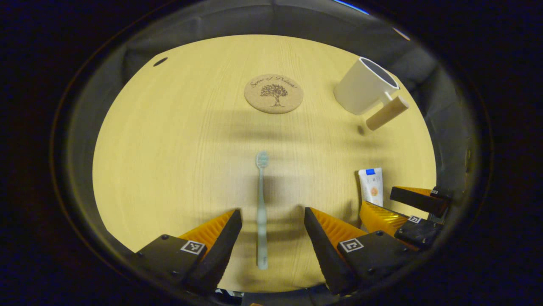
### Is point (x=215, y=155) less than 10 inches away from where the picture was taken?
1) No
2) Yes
2

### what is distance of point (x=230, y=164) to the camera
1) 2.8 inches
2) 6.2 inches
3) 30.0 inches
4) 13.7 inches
2

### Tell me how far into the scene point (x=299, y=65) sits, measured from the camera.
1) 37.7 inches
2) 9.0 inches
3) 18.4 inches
2

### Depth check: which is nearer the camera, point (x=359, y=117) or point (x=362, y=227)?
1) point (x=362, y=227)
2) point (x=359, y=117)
1

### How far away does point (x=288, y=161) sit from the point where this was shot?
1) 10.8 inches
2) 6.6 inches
2

